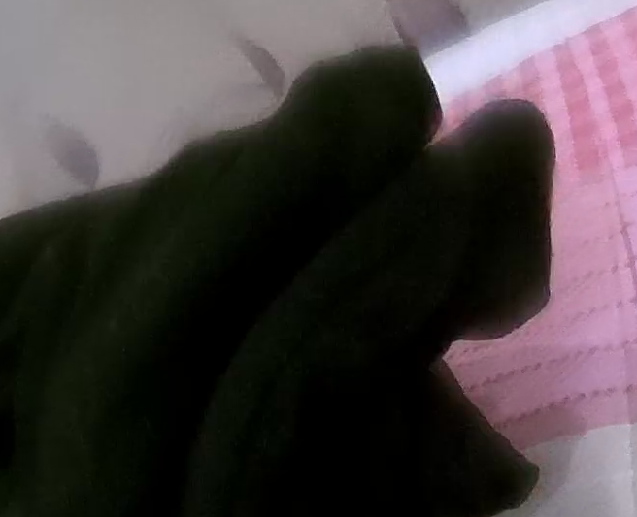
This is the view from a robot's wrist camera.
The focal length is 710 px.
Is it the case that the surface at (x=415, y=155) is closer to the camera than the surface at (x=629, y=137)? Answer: yes
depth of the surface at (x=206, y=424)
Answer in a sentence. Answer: It's roughly 75 millimetres from the lens.
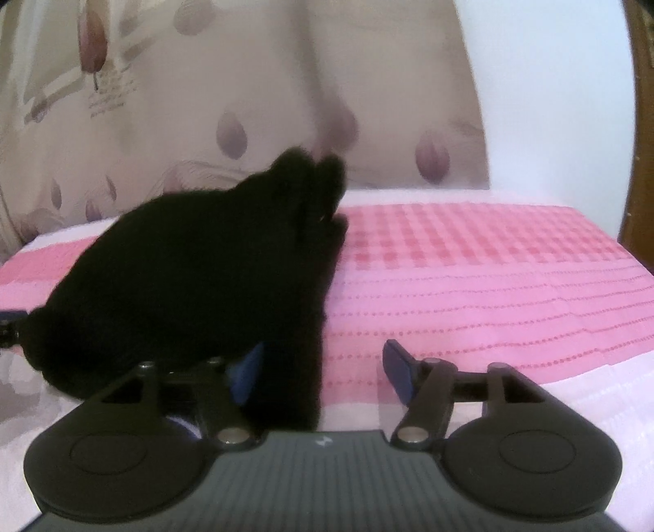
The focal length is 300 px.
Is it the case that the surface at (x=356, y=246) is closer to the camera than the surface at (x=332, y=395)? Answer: no
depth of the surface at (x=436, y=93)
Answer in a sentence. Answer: It's roughly 371 millimetres from the lens.
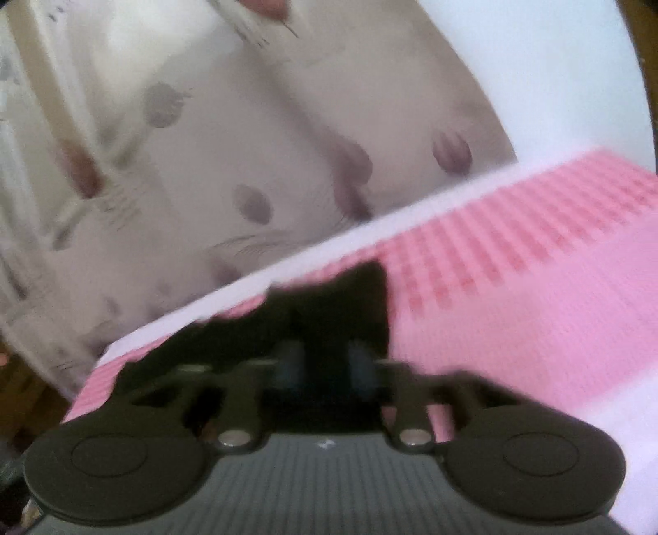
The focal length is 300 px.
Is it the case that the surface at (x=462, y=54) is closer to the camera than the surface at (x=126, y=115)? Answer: yes
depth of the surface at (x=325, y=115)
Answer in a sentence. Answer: It's roughly 368 millimetres from the lens.
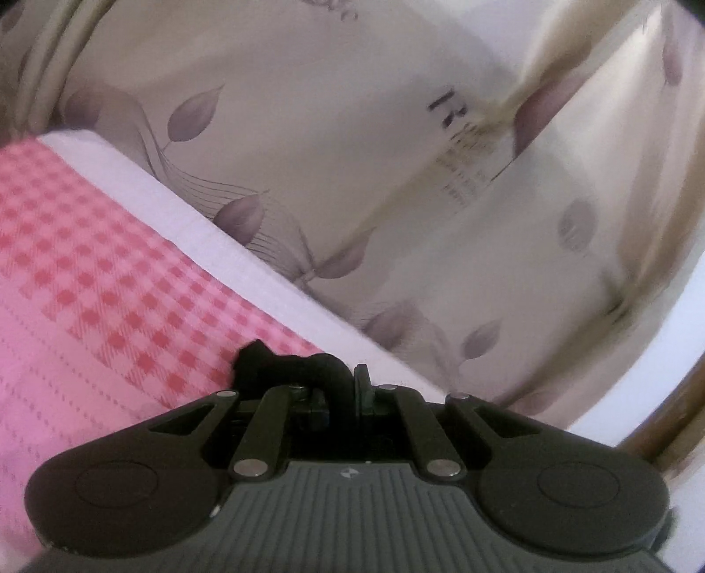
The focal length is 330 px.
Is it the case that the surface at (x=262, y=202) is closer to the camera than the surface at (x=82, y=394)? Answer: no
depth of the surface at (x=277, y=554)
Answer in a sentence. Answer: It's roughly 38 millimetres from the lens.
